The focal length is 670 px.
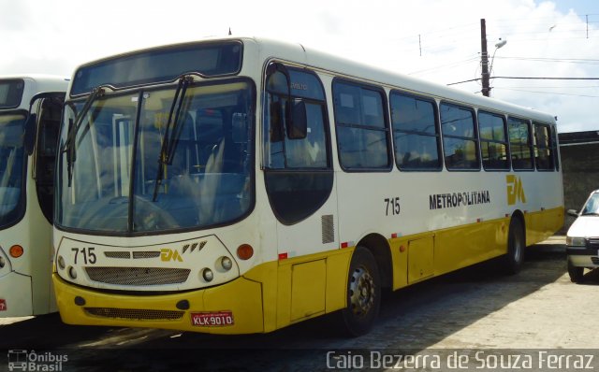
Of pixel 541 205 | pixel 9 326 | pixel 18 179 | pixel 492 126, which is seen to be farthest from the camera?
pixel 541 205

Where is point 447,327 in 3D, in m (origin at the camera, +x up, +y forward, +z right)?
(-1.66, 7.88, 1.74)

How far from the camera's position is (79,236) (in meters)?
6.40

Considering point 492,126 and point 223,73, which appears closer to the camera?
point 223,73

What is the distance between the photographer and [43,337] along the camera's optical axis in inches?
329

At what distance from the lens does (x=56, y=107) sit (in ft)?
24.9

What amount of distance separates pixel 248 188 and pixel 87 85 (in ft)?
7.44

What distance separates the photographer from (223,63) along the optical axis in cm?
611

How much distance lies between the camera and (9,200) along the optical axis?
7.23 meters

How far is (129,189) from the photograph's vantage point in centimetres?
613

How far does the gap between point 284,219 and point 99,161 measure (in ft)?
6.24

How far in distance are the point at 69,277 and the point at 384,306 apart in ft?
15.1

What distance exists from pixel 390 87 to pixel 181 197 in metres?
3.71

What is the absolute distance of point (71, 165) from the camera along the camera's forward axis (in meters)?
6.67

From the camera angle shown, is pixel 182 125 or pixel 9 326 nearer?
pixel 182 125

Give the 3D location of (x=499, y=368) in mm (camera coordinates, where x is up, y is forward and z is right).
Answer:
(-1663, 6109, 1816)

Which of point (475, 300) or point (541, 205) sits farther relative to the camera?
point (541, 205)

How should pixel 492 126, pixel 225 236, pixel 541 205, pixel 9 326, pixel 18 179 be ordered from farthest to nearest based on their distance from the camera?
pixel 541 205 → pixel 492 126 → pixel 9 326 → pixel 18 179 → pixel 225 236

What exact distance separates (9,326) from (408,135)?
19.5 ft

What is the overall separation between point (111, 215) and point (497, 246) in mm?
7596

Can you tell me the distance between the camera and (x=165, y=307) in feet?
19.3

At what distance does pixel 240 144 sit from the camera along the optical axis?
19.5 ft

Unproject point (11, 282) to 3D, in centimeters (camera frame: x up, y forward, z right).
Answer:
(-102, 706, -302)
